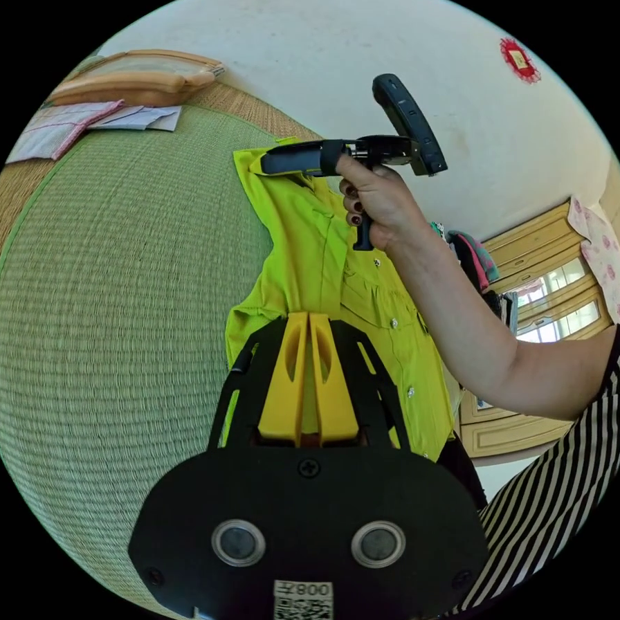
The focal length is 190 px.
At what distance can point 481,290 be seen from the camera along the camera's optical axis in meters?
1.058

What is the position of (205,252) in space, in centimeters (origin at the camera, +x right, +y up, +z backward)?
(-9.1, 5.1, -15.3)

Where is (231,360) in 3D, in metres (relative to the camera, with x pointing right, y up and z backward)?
(-0.058, -0.037, -0.135)

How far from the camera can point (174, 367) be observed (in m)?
0.108

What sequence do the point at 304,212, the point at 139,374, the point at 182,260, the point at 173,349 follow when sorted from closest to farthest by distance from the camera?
the point at 139,374 < the point at 173,349 < the point at 182,260 < the point at 304,212

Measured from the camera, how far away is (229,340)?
138 mm

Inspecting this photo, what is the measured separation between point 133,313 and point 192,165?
0.608 ft

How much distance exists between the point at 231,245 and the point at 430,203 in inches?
46.52

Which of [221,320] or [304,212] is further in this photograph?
[304,212]

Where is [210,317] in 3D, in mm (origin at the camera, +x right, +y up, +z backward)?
(-77, -5, -139)

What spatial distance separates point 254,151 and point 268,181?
7.0 cm

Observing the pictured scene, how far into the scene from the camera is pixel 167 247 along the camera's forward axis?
13.0cm

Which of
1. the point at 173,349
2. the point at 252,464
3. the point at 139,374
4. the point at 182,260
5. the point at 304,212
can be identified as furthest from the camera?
the point at 304,212

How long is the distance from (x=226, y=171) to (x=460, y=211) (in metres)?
1.397

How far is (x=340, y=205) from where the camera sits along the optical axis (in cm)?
36.9

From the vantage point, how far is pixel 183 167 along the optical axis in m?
0.158

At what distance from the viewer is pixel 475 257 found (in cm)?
104.3

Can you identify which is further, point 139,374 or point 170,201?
point 170,201

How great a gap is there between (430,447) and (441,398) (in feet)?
0.594

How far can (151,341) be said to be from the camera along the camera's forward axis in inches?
4.04

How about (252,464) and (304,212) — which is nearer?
(252,464)

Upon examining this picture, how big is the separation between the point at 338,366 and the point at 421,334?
0.471 metres

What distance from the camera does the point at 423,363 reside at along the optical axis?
41.0 centimetres
